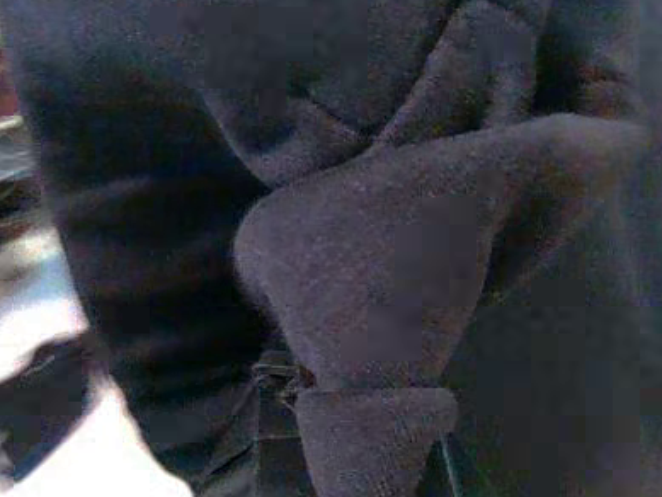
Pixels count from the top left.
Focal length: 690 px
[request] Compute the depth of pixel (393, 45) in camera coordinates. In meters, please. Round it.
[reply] 0.08 m
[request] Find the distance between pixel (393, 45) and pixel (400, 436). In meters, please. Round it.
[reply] 0.04 m
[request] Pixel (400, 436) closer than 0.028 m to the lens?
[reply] no
